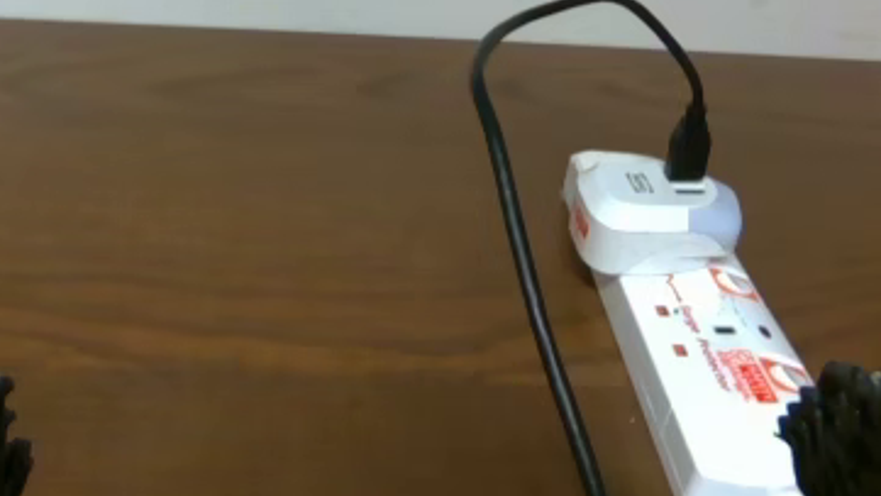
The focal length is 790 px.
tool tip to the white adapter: 9 in
